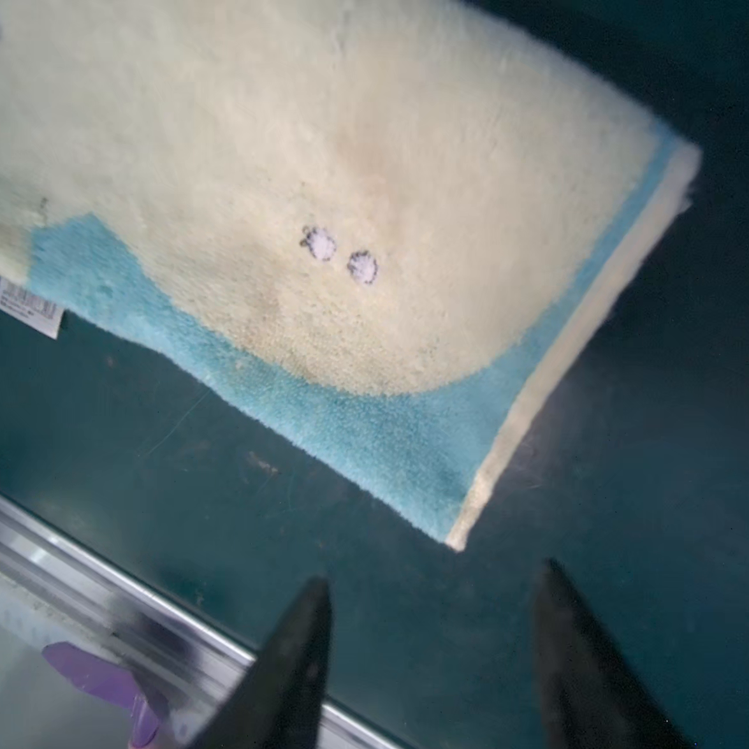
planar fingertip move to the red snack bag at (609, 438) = not in this picture
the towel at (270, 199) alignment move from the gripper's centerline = left by 4.1 centimeters, up by 6.9 centimeters
